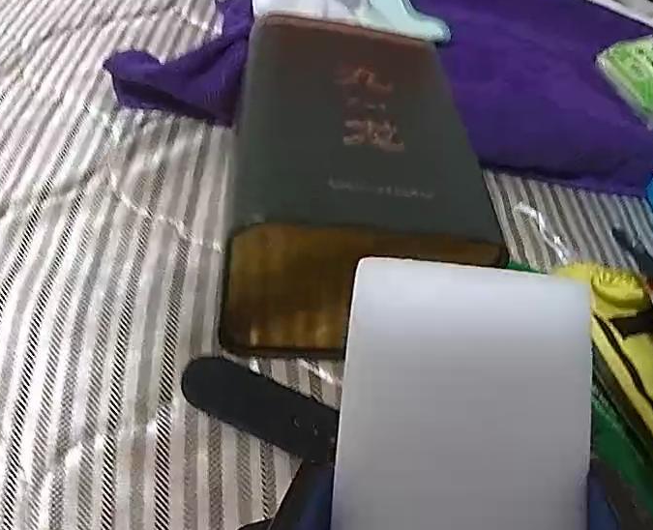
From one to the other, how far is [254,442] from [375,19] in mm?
268

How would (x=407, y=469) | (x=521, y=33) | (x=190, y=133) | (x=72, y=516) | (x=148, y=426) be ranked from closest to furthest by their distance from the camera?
(x=407, y=469) → (x=72, y=516) → (x=148, y=426) → (x=190, y=133) → (x=521, y=33)

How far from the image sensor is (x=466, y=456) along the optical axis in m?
0.103

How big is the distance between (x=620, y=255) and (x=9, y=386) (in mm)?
273

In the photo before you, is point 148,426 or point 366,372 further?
point 148,426

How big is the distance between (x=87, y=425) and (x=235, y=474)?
48 millimetres

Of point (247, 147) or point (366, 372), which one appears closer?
point (366, 372)

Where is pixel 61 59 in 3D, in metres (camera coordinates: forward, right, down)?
(0.284, -0.146, -0.110)

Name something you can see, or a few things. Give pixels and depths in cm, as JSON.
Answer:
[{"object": "black strap", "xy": [254, 396], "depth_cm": 18.2}, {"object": "green packet", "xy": [651, 76], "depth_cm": 35.4}, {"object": "purple towel", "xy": [525, 57], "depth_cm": 38.2}, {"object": "dark box", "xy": [341, 173], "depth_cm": 16.4}]

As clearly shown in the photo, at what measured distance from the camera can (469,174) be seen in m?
0.177

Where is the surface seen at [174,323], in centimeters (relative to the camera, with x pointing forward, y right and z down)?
(19.7, -5.2, 1.9)

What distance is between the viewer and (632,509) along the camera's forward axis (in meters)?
0.085

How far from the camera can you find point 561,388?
107 mm

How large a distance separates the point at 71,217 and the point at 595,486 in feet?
0.667

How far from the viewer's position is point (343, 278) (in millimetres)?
167

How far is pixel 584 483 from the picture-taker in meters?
0.102

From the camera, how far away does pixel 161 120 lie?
0.869 ft

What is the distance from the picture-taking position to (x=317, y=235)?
153 mm
